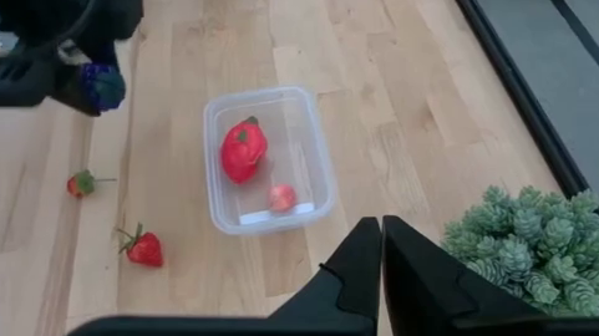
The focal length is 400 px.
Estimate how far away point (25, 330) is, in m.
0.370
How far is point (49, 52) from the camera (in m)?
0.317
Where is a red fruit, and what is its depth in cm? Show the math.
Position in the image: (244, 144)
Opposite edges: (232, 128), (254, 173)
Size in pixels = √((254 − 232)² + (173 − 128)²) = 50 px
Physical size ≈ 5.4 cm
Depth = focal length × physical size ÷ size in pixels = 400 × 5.4 ÷ 50 = 43.2 cm
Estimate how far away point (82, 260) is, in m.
0.406
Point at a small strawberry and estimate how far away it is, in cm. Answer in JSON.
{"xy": [142, 247], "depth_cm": 38.8}
